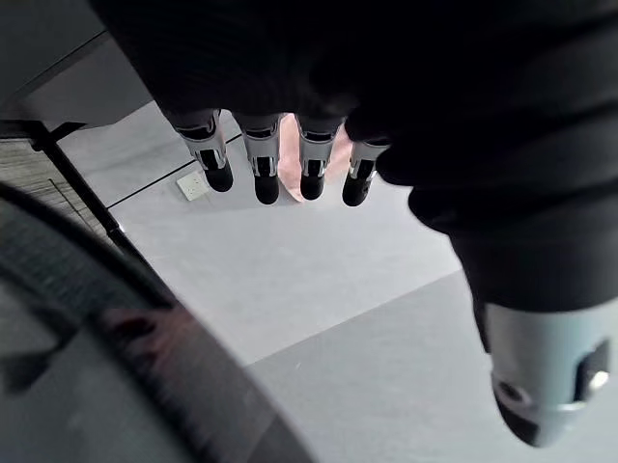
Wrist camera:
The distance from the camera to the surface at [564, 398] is eight centimetres.
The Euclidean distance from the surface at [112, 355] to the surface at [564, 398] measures thirteen centimetres.
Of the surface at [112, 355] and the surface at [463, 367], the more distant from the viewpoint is the surface at [463, 367].
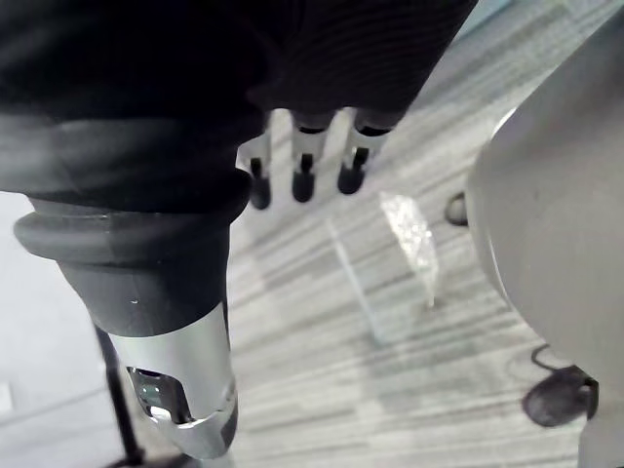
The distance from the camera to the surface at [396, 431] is sixty-seven centimetres.
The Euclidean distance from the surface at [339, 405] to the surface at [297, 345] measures eighteen centimetres.
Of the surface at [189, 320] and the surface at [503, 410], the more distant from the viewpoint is the surface at [503, 410].
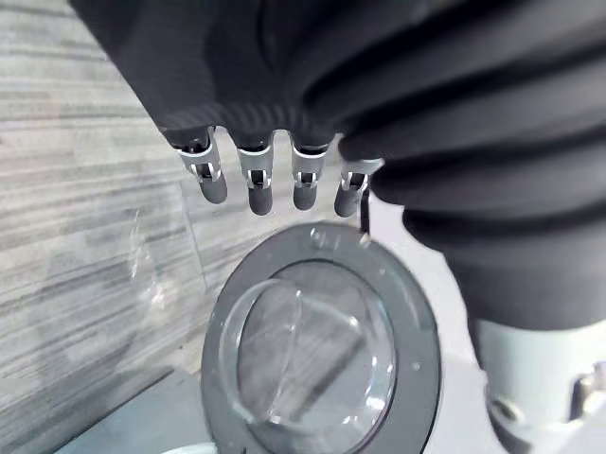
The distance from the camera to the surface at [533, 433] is seven centimetres.
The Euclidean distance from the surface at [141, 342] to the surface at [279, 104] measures eighty-two centimetres.
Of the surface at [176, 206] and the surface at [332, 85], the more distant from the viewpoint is the surface at [176, 206].
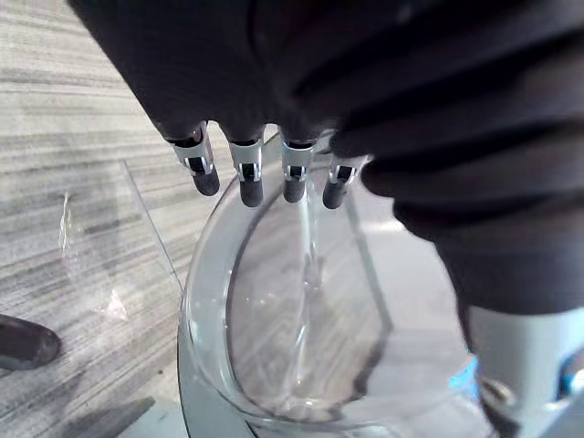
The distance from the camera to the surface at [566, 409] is sixteen centimetres.
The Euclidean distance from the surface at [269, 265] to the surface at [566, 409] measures twenty-four centimetres.
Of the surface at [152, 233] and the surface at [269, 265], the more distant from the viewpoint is the surface at [152, 233].
